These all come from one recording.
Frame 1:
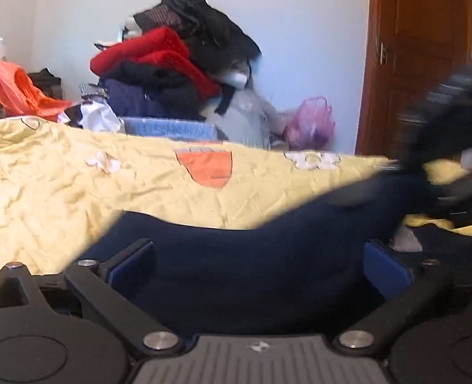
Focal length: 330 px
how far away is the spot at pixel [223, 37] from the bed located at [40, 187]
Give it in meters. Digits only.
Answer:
1.7
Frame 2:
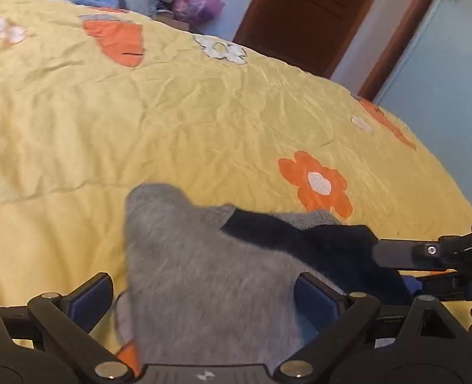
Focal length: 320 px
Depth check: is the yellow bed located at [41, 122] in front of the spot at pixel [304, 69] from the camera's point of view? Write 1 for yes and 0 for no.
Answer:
1
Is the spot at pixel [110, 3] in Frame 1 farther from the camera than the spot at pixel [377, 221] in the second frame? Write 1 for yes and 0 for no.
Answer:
1
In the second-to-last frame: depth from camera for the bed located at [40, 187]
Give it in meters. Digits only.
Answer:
0.4
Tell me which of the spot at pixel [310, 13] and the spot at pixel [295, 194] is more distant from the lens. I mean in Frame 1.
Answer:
spot at pixel [310, 13]
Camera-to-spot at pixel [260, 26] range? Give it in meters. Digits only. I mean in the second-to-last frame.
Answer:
2.1
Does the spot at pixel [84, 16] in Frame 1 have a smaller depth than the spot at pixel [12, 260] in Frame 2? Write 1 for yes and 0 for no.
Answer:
0
